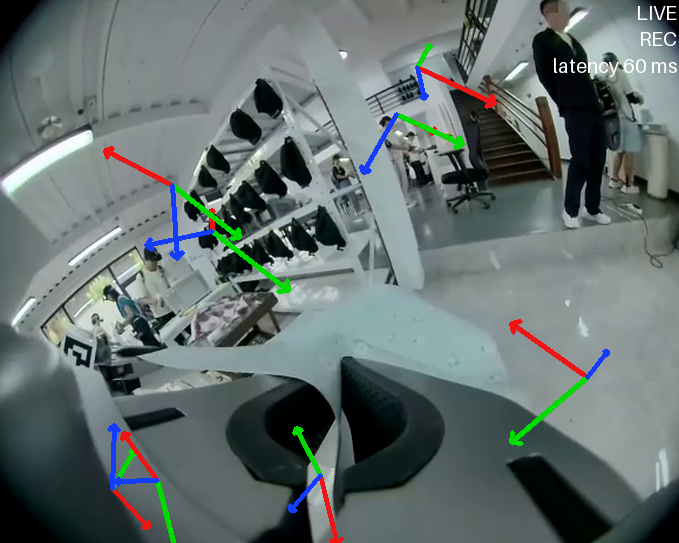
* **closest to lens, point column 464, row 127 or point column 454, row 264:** Point column 454, row 264.
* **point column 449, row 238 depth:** 5 ft.
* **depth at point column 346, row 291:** 6 ft.
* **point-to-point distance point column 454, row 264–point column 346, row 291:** 3 ft.
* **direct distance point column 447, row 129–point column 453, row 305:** 10 ft.
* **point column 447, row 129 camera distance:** 7 ft.
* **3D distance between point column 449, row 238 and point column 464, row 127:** 7 ft.
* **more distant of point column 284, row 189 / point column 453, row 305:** Point column 453, row 305.
